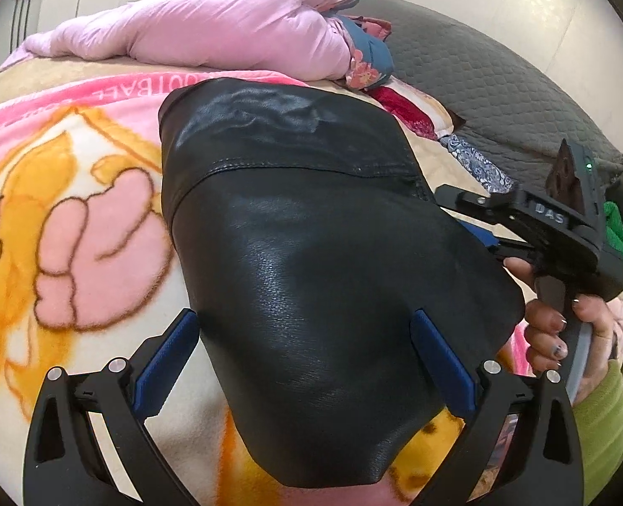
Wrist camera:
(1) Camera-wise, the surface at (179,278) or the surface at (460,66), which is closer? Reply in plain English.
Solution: The nearer to the camera, of the surface at (179,278) and the surface at (460,66), is the surface at (179,278).
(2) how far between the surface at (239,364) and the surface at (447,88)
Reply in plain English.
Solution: Straight-line distance, the surface at (239,364) to the surface at (447,88): 1293 millimeters.
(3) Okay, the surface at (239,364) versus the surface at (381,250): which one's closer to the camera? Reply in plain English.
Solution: Checking the surface at (239,364) against the surface at (381,250), the one with less depth is the surface at (239,364).
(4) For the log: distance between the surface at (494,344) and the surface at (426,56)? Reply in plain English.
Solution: The 3D distance between the surface at (494,344) and the surface at (426,56) comes to 1350 millimeters.
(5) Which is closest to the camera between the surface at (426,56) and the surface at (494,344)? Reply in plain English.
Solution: Of the surface at (426,56) and the surface at (494,344), the shallower in depth is the surface at (494,344).
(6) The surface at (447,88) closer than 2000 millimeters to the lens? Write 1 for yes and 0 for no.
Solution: 1
